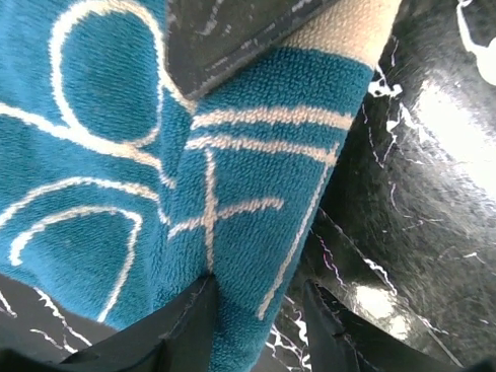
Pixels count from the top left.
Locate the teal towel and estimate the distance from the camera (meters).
x=89, y=174, 0.140m

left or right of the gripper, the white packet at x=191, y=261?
The camera can't see the white packet from here.

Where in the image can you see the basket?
I can't see the basket here.

